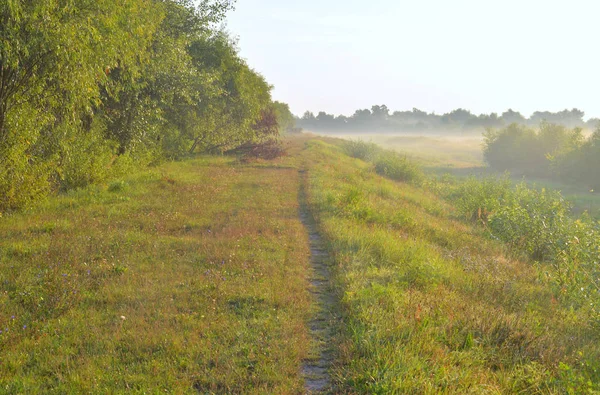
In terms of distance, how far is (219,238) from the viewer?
33.5 ft

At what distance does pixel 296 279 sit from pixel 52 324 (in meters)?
4.21

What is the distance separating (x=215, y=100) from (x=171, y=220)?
18759 millimetres

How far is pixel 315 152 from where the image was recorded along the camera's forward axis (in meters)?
41.5

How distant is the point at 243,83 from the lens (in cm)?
3288

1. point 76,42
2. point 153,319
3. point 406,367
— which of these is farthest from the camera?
point 76,42

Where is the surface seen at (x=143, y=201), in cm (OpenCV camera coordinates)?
(-563, 14, 1412)

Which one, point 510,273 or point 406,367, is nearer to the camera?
point 406,367

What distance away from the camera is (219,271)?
8008mm

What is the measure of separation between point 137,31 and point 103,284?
11.6 metres

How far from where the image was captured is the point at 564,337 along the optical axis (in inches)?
257

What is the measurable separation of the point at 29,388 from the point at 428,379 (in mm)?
4498

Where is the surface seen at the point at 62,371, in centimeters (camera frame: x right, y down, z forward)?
(-284, 208, 470)

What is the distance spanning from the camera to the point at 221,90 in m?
25.9

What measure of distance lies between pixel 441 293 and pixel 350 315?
227cm

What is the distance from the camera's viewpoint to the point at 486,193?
21812 millimetres

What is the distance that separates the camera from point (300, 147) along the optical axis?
163ft

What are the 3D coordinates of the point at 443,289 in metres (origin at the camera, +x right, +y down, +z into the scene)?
(2.85, 1.83, 7.80)

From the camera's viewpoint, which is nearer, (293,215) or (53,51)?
(53,51)

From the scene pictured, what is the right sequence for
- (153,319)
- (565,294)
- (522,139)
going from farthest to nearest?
(522,139) > (565,294) > (153,319)

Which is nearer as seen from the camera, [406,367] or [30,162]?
[406,367]

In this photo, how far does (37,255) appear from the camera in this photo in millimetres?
8078

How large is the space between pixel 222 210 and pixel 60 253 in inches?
238
